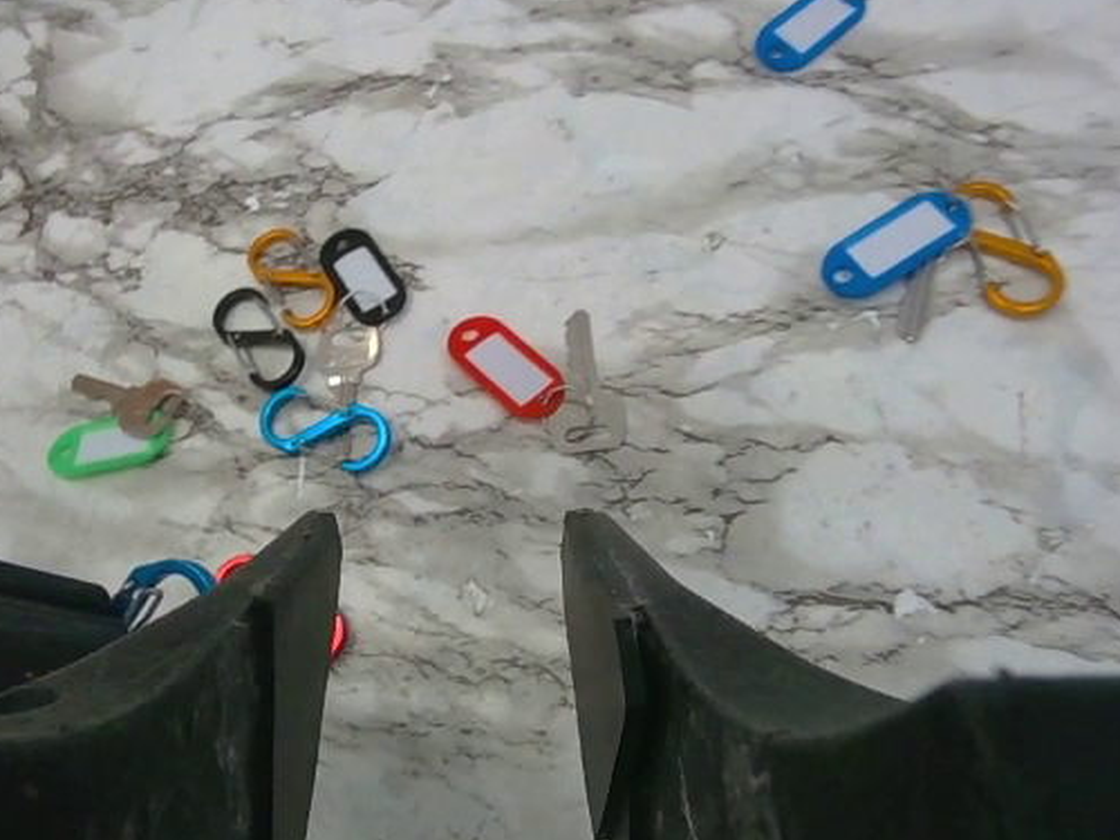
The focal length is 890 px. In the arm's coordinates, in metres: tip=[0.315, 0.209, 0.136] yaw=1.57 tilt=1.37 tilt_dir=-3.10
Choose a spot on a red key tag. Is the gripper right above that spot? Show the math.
Red key tag: pixel (523, 381)
Going straight down, the gripper lands at: (562, 674)
Error right in the picture ≈ -0.007 m
Error up in the picture ≈ 0.094 m
Picture right, in the arm's axes = (cos(yaw), sin(yaw)) = (cos(1.57), sin(1.57)) = (0.001, 1.000)
Picture up, in the arm's axes = (-sin(yaw), cos(yaw)) = (-1.000, 0.001)
Move = error right × picture right + error up × picture up = -0.007 × (0.001, 1.000) + 0.094 × (-1.000, 0.001) = (-0.094, -0.007) m
Goal = tip + move = (0.315, 0.209) + (-0.094, -0.007) = (0.221, 0.202) m
Distance to move = √((-0.094)² + (-0.007)²) = 0.094 m
Lined up (within 0.02 m)? 0.094 ≥ 0.02, so no
